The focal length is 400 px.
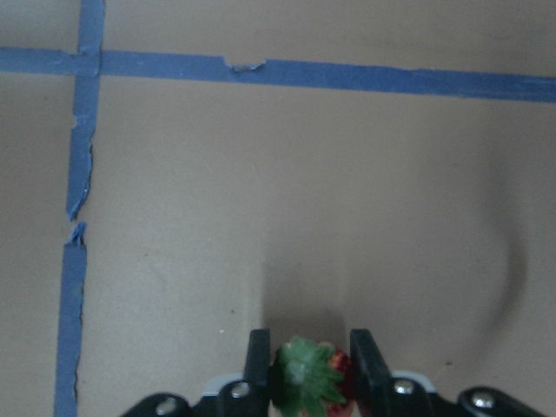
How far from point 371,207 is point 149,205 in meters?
0.087

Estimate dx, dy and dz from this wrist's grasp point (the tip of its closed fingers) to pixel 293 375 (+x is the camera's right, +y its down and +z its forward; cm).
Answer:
(-0.7, -0.1, -2.2)

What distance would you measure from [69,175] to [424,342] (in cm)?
15.4

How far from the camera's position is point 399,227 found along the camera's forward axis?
0.513 ft

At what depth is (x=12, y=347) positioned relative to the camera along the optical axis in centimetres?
16.0

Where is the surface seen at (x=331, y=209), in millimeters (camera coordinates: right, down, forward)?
(20, 0, 157)

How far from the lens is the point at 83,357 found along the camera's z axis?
160mm

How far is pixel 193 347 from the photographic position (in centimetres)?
15.9

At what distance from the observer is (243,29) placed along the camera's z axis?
6.22 inches

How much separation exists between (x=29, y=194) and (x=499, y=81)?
189 millimetres

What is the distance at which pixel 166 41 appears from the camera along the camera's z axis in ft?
0.521

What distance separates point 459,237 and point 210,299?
10.0 centimetres

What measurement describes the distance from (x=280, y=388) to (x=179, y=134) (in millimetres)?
102

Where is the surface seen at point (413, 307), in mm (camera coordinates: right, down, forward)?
(52, 38, 156)

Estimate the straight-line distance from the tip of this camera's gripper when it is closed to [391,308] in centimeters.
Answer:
3.7

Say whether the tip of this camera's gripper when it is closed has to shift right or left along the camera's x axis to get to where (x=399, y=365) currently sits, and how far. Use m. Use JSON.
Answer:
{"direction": "right", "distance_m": 0.034}

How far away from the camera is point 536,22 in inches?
6.07

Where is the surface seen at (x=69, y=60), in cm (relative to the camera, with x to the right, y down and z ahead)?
(-8.3, -6.0, 16.0)

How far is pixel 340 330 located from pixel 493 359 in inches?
2.37

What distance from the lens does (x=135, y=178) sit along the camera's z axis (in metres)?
0.159

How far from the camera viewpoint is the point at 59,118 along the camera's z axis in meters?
0.160
